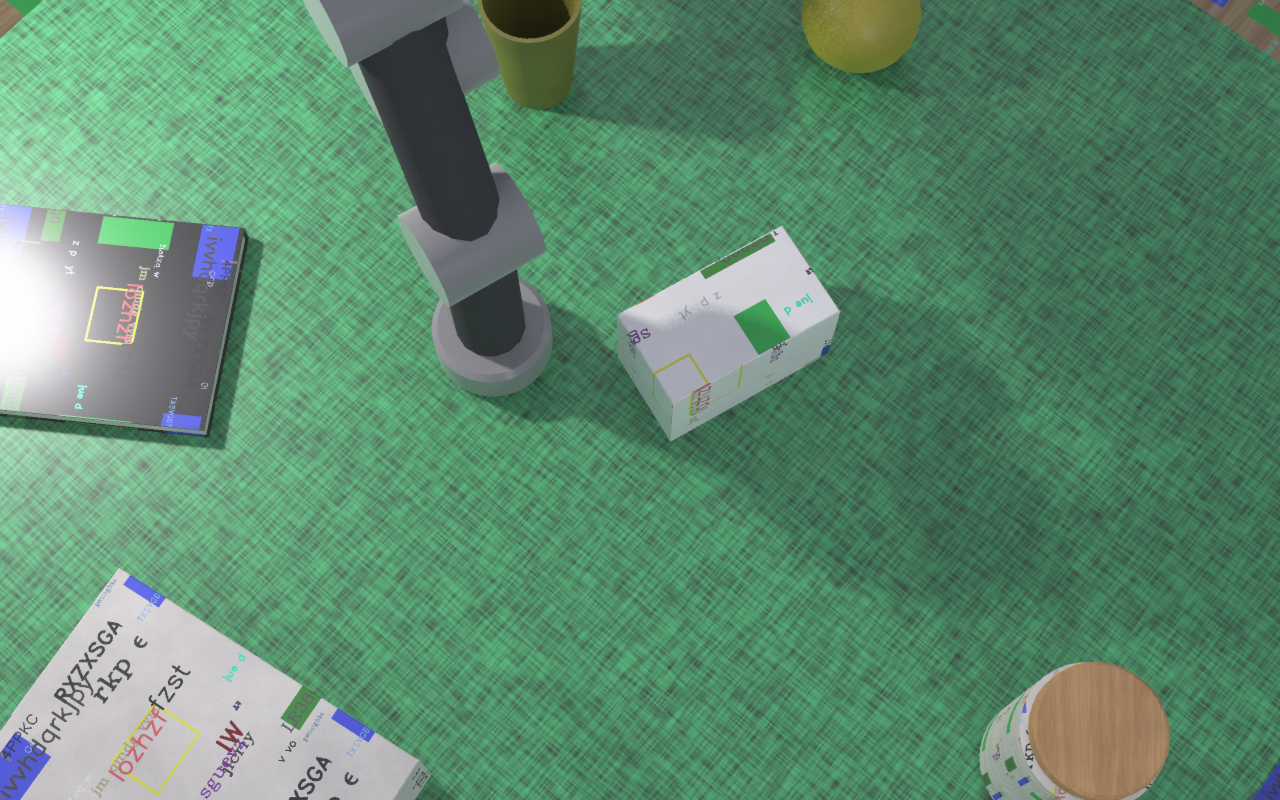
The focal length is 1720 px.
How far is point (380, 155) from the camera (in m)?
1.180
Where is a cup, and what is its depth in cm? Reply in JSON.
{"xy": [536, 60], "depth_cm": 111.5}
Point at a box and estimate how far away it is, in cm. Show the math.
Pixel: (726, 332)
Opposite edges: (634, 383), (819, 280)
Apparent span = sqrt((819 - 634)^2 + (383 - 280)^2) = 212 px
True span: about 13.4 cm
Distance = focal length * true span / apparent span = 1720 * 13.4 / 212 = 108.7 cm
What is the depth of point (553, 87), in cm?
116.3
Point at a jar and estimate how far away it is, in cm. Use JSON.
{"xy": [1077, 738], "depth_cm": 91.1}
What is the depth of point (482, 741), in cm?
104.9
